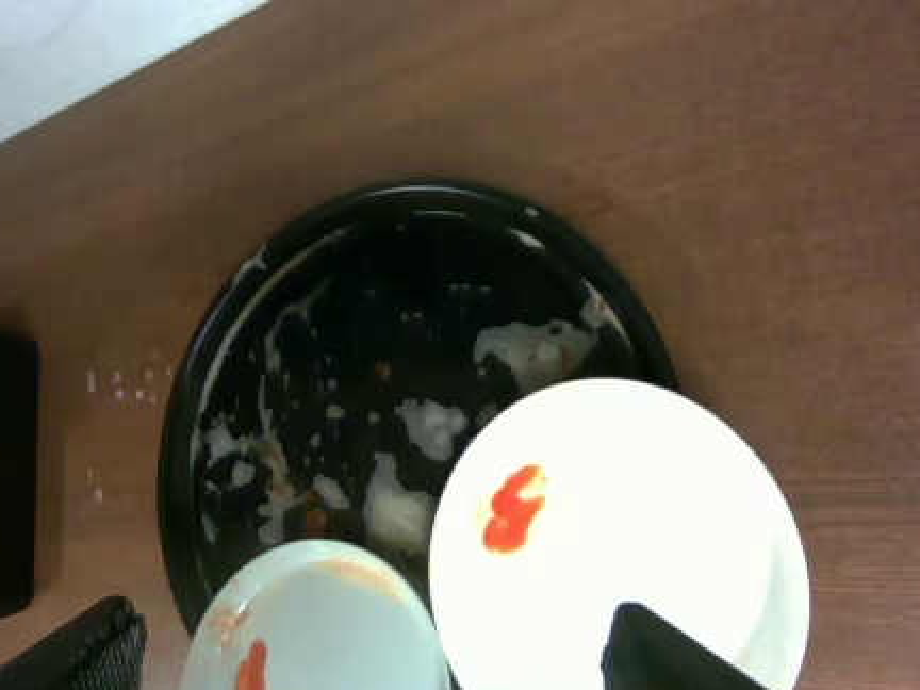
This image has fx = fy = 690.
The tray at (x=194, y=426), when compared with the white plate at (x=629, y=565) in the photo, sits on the left.
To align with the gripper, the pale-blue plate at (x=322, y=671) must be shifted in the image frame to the right.
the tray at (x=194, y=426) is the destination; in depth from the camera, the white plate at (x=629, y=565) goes farther
